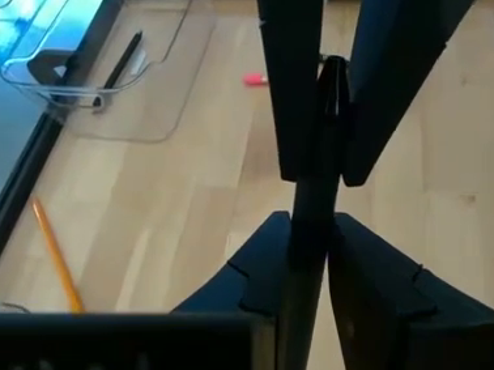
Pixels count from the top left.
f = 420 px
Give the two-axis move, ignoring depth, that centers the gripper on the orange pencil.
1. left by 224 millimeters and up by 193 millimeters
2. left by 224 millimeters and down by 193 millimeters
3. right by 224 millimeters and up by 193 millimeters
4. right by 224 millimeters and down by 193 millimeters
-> 2
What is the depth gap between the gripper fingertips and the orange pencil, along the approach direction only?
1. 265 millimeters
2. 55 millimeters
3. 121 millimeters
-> 1
